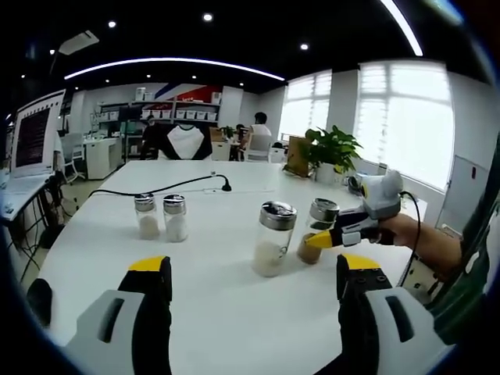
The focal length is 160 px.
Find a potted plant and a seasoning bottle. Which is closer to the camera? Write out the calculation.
Potted plant: pixel (332, 150), depth ≈ 86.1 cm
Seasoning bottle: pixel (278, 216), depth ≈ 21.2 cm
Comparison: 21.2 < 86.1
Closer to the camera: seasoning bottle
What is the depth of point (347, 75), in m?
2.107
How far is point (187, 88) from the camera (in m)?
4.262
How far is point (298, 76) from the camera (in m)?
3.319
